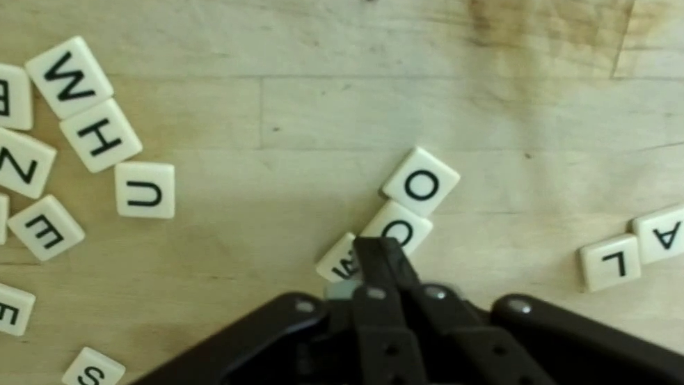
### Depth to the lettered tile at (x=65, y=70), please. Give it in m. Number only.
0.150

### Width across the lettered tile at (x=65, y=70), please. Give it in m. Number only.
0.019

